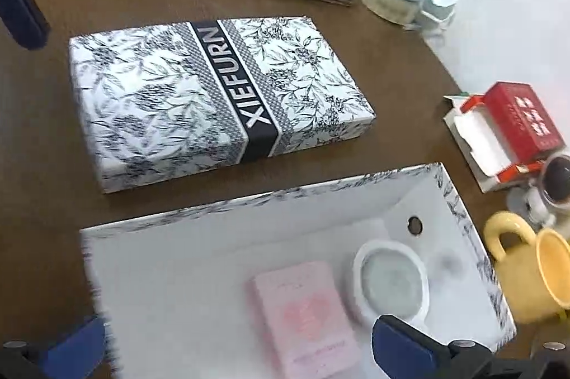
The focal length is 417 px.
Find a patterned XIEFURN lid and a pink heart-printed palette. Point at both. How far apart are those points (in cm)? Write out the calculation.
Patterned XIEFURN lid: pixel (217, 96), depth ≈ 35.5 cm
Pink heart-printed palette: pixel (304, 317), depth ≈ 30.7 cm
Difference in the image plane ≈ 19.4 cm
Depth difference = 35.5 - 30.7 = 4.8 cm
Straight-line distance = √(difference in the image plane² + depth difference²) = √(19.4² + 4.8²) = 20.0 cm
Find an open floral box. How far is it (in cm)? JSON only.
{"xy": [357, 199], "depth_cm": 31.2}
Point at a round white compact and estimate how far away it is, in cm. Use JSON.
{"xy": [392, 281], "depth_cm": 32.8}
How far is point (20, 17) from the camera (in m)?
0.131
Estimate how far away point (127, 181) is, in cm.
32.4
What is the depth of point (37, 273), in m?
0.284
